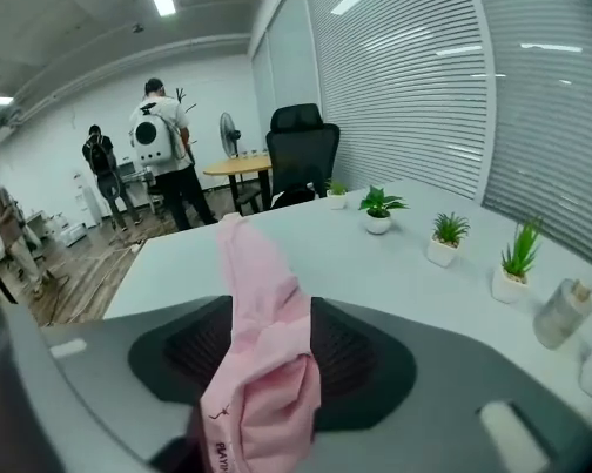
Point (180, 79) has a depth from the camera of 198.2 cm.
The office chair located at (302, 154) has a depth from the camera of 111.2 cm.
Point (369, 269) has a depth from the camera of 30.6 cm.
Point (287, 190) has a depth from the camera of 121.1 cm.
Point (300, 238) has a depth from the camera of 40.5 cm.
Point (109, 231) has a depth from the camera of 211.0 cm.
